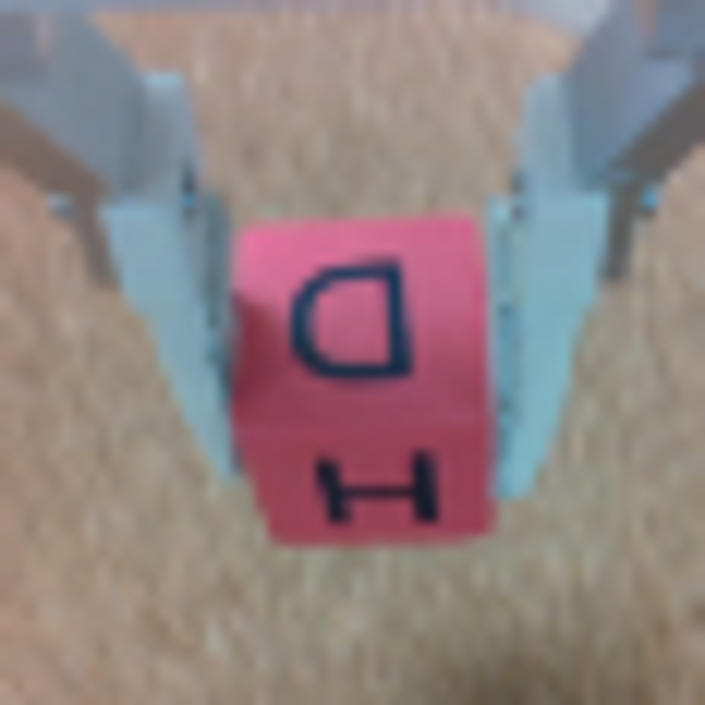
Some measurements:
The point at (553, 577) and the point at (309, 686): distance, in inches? 2.2 in.
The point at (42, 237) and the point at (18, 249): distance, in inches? 0.3 in.
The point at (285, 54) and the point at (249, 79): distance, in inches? 0.6 in.
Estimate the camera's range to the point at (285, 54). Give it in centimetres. 37.7 cm.
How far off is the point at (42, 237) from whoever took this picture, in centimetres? 33.8 cm.
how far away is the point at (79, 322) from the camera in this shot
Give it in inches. 12.6 in.
